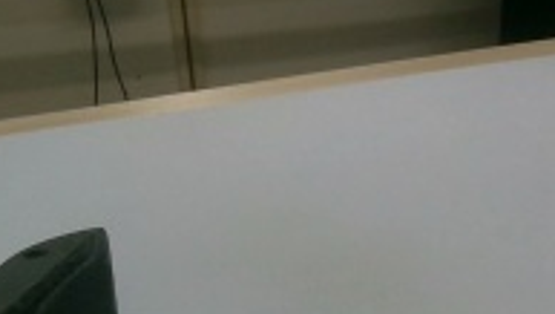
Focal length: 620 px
In this photo, does the surface at (498, 246) lie less than 0.2 m from the point the shot was taken from? Answer in JSON. -> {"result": false}
How far away does the surface at (280, 214) sit from the point where this was shot (m)? Answer in JSON. -> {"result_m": 0.32}
Based on this photo, what's the distance between the surface at (536, 119) and the surface at (208, 24) (m)? Answer in JSON. -> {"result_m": 1.22}
Assess if the surface at (536, 119) is at a larger distance from the camera than the surface at (208, 24). Answer in JSON. -> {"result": false}
Compute the norm of the vector from the surface at (297, 61) to the surface at (153, 1). Report lengths in m. Answer in JSON. -> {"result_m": 0.41}
Which is at a greater distance from the camera, the surface at (153, 1) or the surface at (297, 61)? Answer in JSON. -> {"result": "surface at (297, 61)"}
